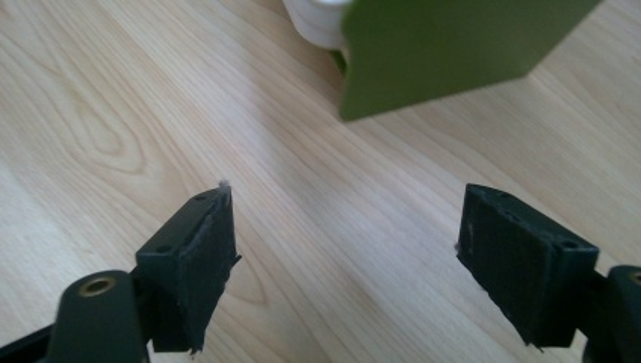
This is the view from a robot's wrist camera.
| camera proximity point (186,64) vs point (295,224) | Point (295,224). |
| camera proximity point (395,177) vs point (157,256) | Point (157,256). |
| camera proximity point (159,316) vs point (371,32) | Point (159,316). |
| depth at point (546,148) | 184 mm. |
